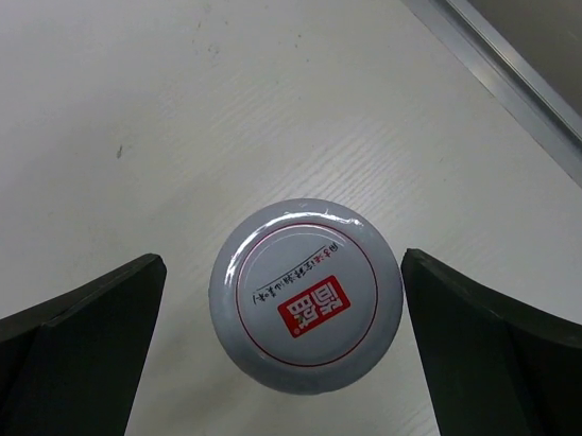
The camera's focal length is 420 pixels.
From this vantage point, how far off is point [513, 404]? (in cm) Round it. Format: JSON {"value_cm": 7}
How far is point [13, 414] away from point [505, 188]? (in cm) Round it. Format: JSON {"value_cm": 23}
From where this photo was taken, how far away is point [505, 188]? (in cm) Round it. Format: JSON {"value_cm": 23}
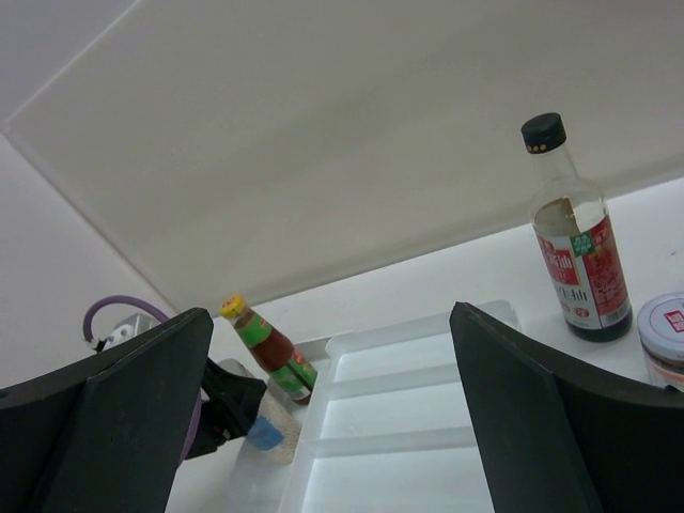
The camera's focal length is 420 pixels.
From this vantage point, how far off is point [526, 174]? (in cm) Round it. Format: JSON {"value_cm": 63}
How far is point [572, 138] away from point [504, 177]? (in cm) Round it. Format: JSON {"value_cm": 10}
From where this photo was taken, how far away is point [578, 456]? (in cm) Round it. Format: JSON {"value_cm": 7}
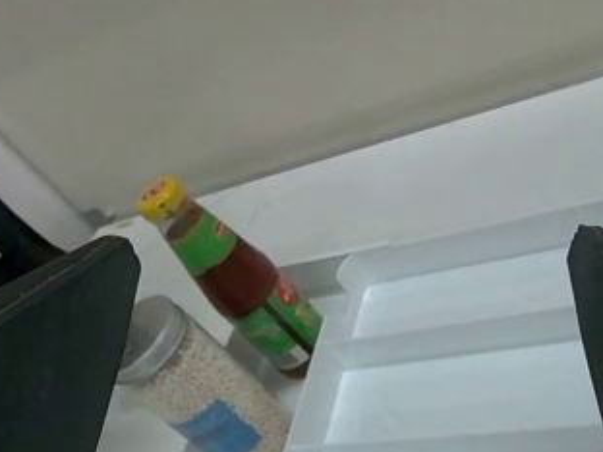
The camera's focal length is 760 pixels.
From this vantage point, how far off is point [62, 2]? (in cm) Round it. Format: JSON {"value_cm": 80}
How far is point [555, 221] away from point [462, 93]? (in cm) Round it. Format: JSON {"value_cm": 25}
From where this photo was taken, how far away is point [484, 147]? (in cm) Round it. Format: JSON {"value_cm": 66}
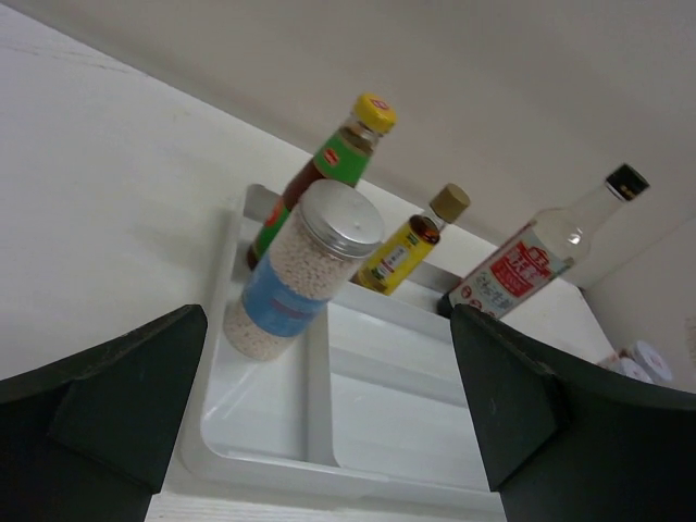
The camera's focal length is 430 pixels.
From this vantage point, how far off is point [33, 235]? (in cm) Round it. Format: JSON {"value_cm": 31}
How far is point [106, 189] away from point [607, 426]? (in cm) Round it. Format: JSON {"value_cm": 41}
From where this photo was taken, how far away is point [106, 189]? (in cm) Round it. Format: JSON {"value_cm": 37}
